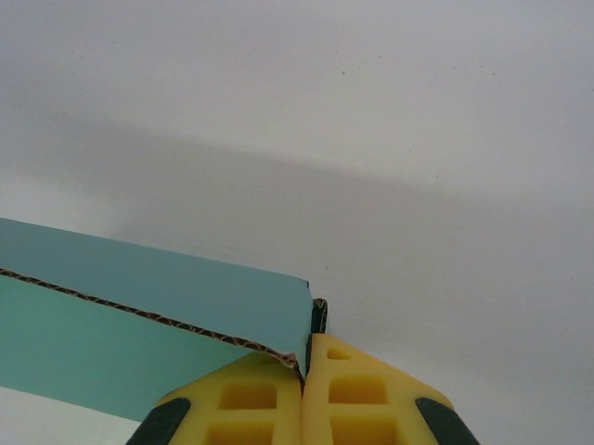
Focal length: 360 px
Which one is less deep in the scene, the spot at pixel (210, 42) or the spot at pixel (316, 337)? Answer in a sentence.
Looking at the spot at pixel (210, 42) and the spot at pixel (316, 337), what sits nearer the lens is the spot at pixel (316, 337).
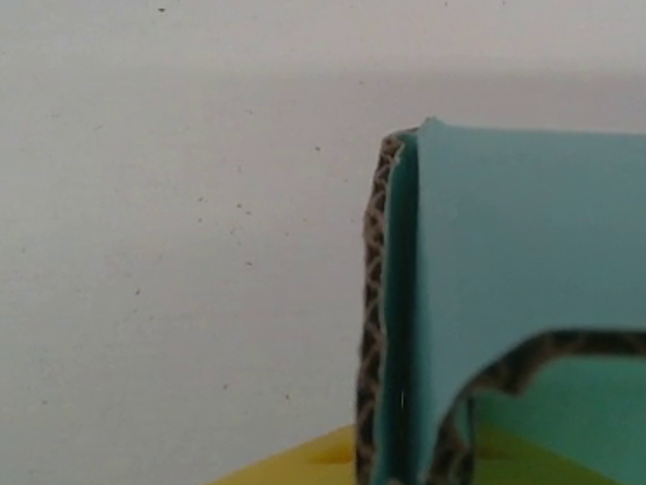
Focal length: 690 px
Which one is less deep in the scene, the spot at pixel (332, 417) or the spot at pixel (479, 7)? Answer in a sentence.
Looking at the spot at pixel (332, 417) and the spot at pixel (479, 7), what sits nearer the lens is the spot at pixel (332, 417).
